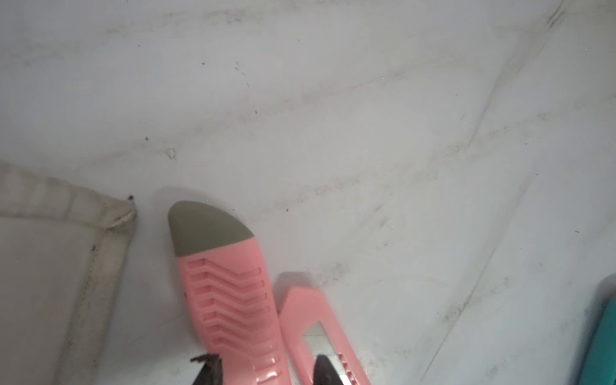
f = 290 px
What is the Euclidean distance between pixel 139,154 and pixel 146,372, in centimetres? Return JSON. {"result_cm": 8.4}
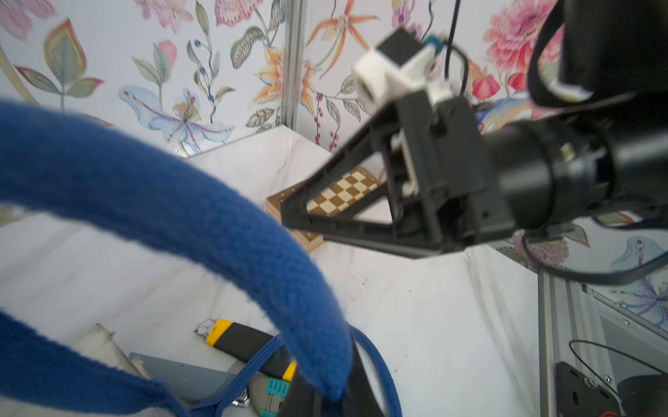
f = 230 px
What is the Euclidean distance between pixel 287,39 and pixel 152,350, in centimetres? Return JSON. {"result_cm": 65.9}
